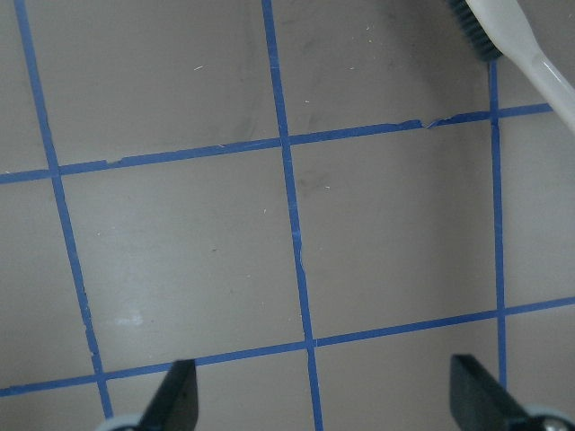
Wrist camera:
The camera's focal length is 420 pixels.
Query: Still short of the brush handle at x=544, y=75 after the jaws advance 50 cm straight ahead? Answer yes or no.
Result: no
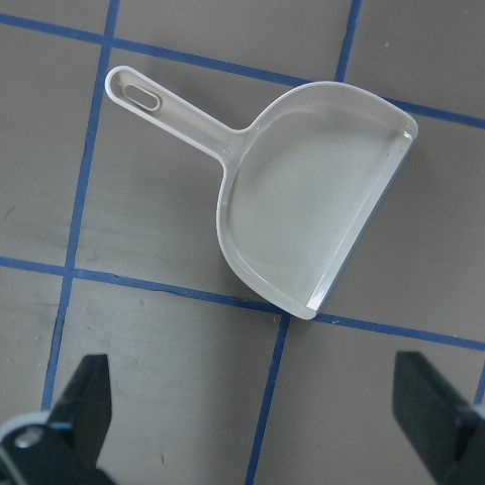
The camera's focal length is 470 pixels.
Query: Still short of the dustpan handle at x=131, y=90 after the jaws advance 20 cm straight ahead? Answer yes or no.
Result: yes
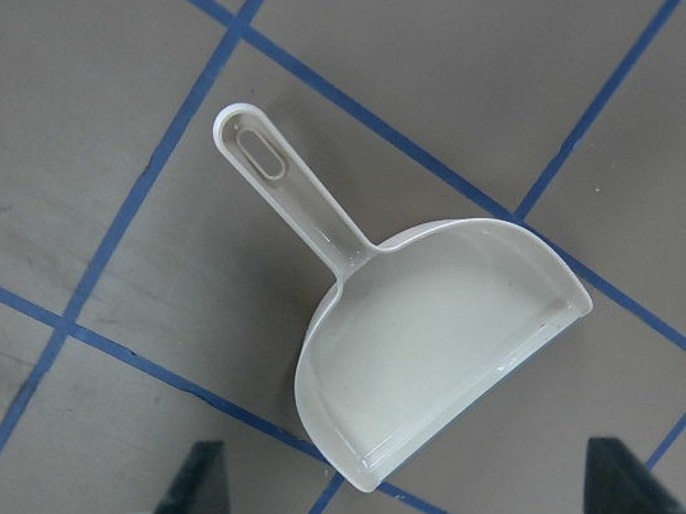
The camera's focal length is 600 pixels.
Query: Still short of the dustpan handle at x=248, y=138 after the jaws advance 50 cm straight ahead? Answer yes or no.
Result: no
